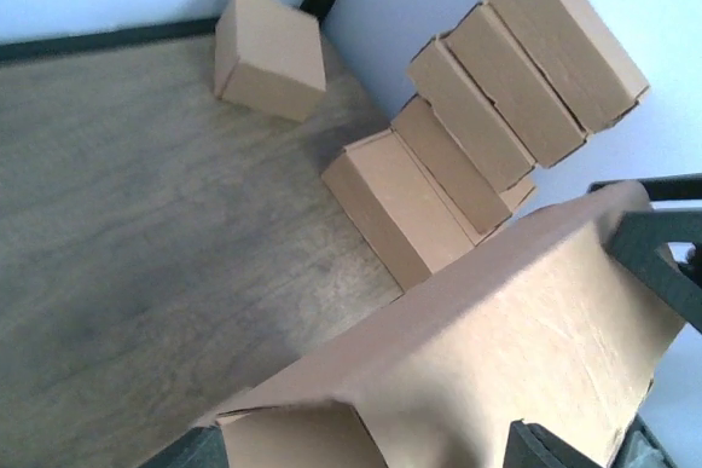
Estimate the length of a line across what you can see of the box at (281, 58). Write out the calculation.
Real span ≈ 12.5 cm
Edge pixels: (216, 39), (324, 72)
Span in pixels = √((324 − 216)² + (72 − 39)²) = 113 px
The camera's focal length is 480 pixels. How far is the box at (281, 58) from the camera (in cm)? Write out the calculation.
Depth = focal length × real span / span in pixels = 480 × 12.5 / 113 = 53.1 cm
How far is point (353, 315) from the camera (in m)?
0.50
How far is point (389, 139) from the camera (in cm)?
57.0
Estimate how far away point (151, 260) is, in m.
0.41
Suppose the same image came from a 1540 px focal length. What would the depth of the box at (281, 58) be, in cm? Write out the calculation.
Depth = focal length × real span / span in pixels = 1540 × 12.5 / 113 = 170.4 cm
